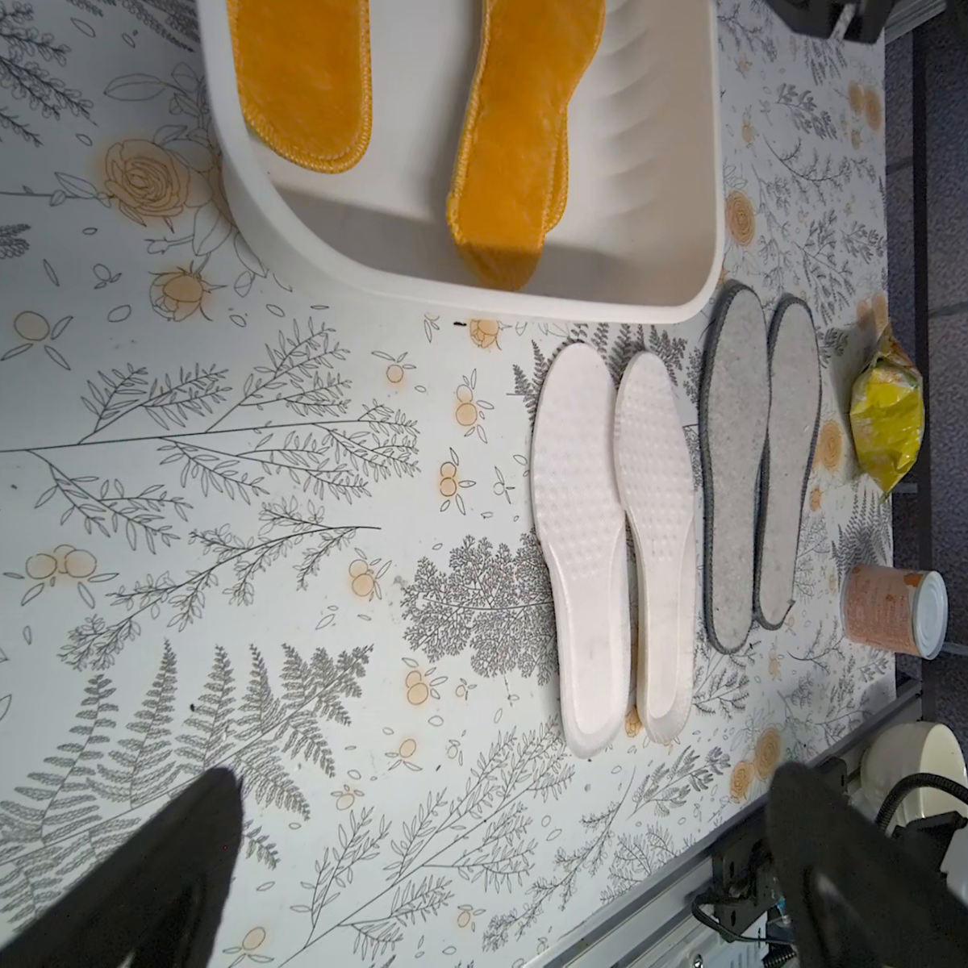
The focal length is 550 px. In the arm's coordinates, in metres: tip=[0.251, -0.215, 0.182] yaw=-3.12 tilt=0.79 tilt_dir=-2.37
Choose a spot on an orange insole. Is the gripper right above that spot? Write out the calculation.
Orange insole: at (540, 42)
Spot straight below the gripper: (263, 625)
Error right in the image ~ 0.125 m
Error up in the image ~ 0.272 m
Image right, in the arm's axes = (cos(yaw), sin(yaw)) = (cos(-3.12), sin(-3.12)) = (-1.000, -0.022)
Image up, in the arm's axes = (-sin(yaw), cos(yaw)) = (0.022, -1.000)
Move = error right * image right + error up * image up = 0.125 * (-1.000, -0.022) + 0.272 * (0.022, -1.000) = (-0.119, -0.275) m
New position = tip + move = (0.251, -0.215) + (-0.119, -0.275) = (0.132, -0.490) m
Distance to move = sqrt((-0.119)**2 + (-0.275)**2) = 0.300 m
Lined up (within 0.02 m)? 0.300 >= 0.02, so no
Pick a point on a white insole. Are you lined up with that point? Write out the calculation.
White insole: at (578, 515)
Spot straight below the gripper: (263, 625)
Error right in the image ~ 0.170 m
Error up in the image ~ 0.040 m
Image right, in the arm's axes = (cos(yaw), sin(yaw)) = (cos(-3.12), sin(-3.12)) = (-1.000, -0.022)
Image up, in the arm's axes = (-sin(yaw), cos(yaw)) = (0.022, -1.000)
Move = error right * image right + error up * image up = 0.170 * (-1.000, -0.022) + 0.040 * (0.022, -1.000) = (-0.169, -0.044) m
New position = tip + move = (0.251, -0.215) + (-0.169, -0.044) = (0.082, -0.259) m
Distance to move = sqrt((-0.169)**2 + (-0.044)**2) = 0.175 m
Lined up (within 0.02 m)? 0.175 >= 0.02, so no
